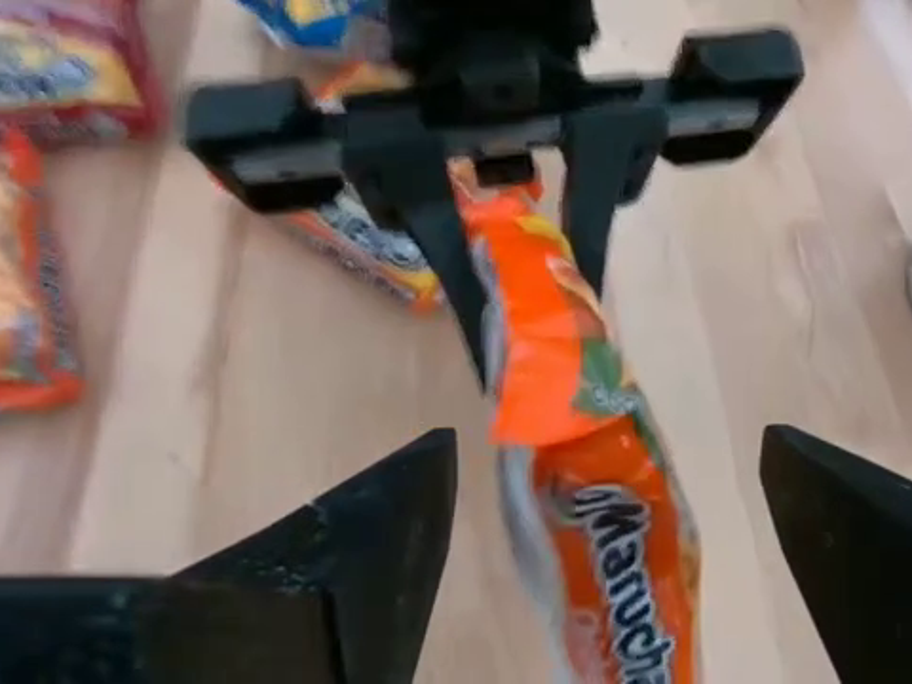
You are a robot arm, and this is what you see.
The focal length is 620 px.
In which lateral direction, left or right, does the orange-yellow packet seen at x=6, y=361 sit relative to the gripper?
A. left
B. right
A
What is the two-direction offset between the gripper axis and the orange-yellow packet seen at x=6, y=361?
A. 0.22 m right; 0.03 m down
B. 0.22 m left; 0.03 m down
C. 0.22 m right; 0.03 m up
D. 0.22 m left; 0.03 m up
B
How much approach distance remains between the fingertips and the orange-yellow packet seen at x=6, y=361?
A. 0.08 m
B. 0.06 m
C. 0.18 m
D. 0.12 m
D
